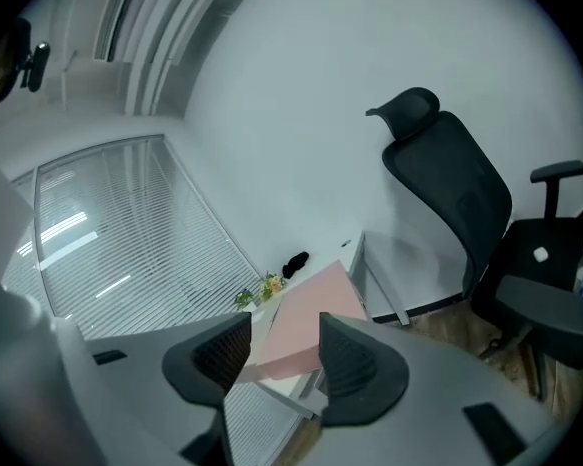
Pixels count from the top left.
the surface at column 345, row 140 vs the surface at column 302, row 144 farther ... The surface at column 302, row 144.
the surface at column 160, row 258 vs the surface at column 192, row 158 farther ... The surface at column 192, row 158.
farther of the surface at column 409, row 324 and the surface at column 161, row 294 ... The surface at column 409, row 324.
direct distance the surface at column 249, row 307–the surface at column 409, row 324 ... 1045 mm.
the surface at column 249, row 307 distance from lens ... 720 mm.
the surface at column 160, row 258 → the surface at column 302, row 144 length ... 1004 mm.
